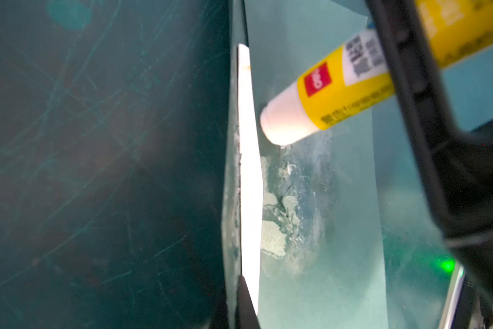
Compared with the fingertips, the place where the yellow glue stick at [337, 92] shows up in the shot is higher.
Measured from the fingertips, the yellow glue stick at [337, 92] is 9 centimetres away.
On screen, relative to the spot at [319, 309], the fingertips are higher.
